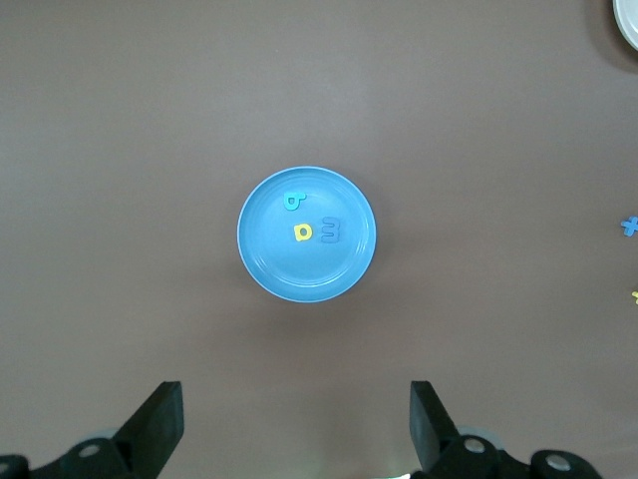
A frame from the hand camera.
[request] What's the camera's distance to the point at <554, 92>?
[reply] approximately 54.5 cm
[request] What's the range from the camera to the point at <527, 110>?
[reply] approximately 54.8 cm
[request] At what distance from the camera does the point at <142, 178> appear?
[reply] approximately 55.1 cm
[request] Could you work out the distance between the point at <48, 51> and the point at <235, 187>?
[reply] approximately 30.5 cm
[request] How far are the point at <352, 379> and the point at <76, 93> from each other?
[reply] approximately 58.2 cm
